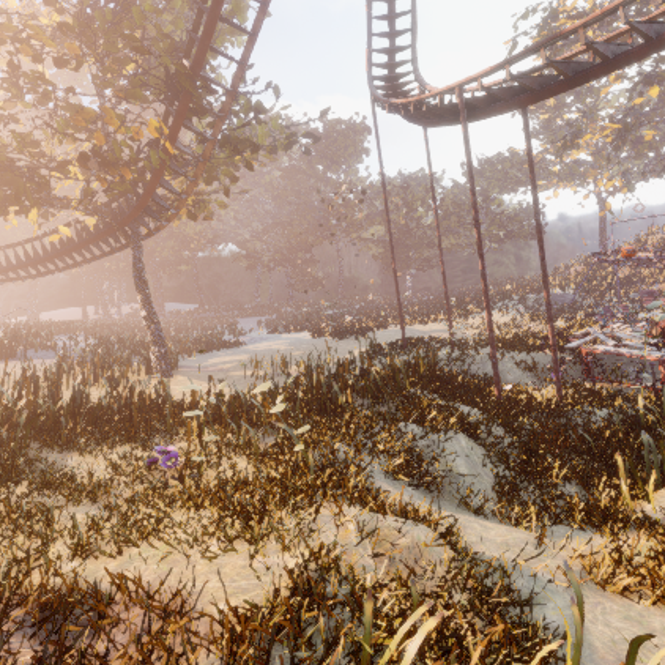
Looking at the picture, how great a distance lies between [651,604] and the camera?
7.22 metres

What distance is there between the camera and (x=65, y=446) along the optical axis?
36.8 feet

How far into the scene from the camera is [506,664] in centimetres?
540

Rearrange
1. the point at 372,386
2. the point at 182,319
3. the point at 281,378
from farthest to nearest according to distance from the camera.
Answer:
1. the point at 182,319
2. the point at 281,378
3. the point at 372,386

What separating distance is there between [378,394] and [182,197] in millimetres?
10857

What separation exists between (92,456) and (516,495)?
8.68m

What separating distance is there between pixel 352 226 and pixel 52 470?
219ft

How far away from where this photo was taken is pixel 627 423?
13.1 meters

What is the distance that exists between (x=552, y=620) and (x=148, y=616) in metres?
4.72

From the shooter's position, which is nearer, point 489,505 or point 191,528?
point 191,528

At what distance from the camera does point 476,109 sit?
628 inches

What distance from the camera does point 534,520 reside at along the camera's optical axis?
350 inches

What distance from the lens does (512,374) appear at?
67.0 ft

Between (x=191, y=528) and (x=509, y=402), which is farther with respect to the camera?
(x=509, y=402)

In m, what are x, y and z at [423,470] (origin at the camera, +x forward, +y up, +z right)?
(10.50, -2.71, 1.73)

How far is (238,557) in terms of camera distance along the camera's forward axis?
20.6 feet

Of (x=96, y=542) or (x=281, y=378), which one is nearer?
(x=96, y=542)

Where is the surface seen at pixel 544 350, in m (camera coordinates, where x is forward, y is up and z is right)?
(21.31, -0.65, 8.29)

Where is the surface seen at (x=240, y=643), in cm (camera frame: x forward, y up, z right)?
(452, -272, -84)

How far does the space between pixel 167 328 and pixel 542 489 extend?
44.9 meters

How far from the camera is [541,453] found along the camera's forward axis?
12.1m

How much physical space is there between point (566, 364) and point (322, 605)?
1824 centimetres

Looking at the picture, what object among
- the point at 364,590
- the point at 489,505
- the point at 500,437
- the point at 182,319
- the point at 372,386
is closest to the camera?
the point at 364,590
